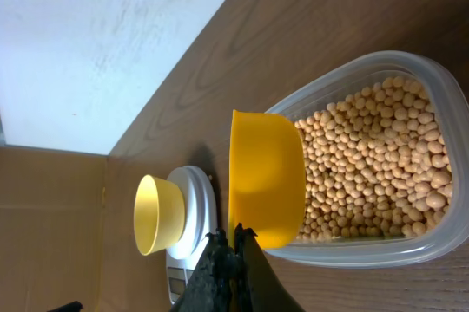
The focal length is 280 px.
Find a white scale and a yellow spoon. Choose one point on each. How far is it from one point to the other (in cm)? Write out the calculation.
White scale: at (187, 176), depth ≈ 42.6 cm
Yellow spoon: at (267, 173), depth ≈ 11.3 cm
Gap in the image plane ≈ 7.7 cm
Depth gap = 42.6 − 11.3 = 31.3 cm
Total distance = √(gap in the image plane² + depth gap²) = √(7.7² + 31.3²) = 32.2 cm
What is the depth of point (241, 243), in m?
0.084
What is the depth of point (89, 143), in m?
1.055
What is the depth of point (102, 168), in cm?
116.1
